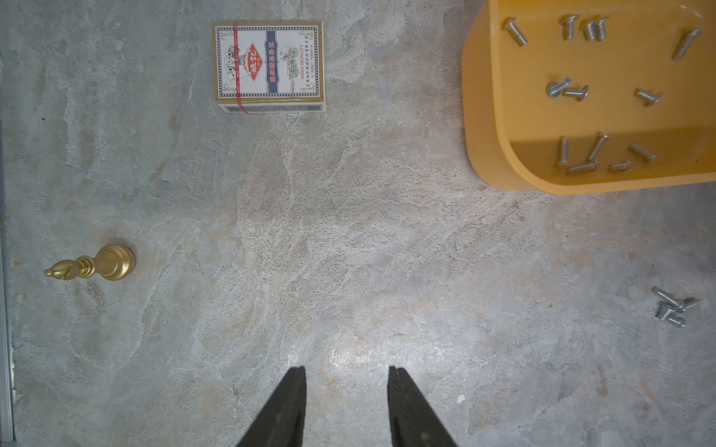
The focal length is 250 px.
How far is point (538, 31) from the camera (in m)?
0.214
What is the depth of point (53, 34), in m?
0.210
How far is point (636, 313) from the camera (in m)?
0.231
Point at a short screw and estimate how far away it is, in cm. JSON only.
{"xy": [511, 27], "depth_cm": 21.0}
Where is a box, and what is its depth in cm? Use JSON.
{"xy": [279, 51], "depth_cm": 19.7}
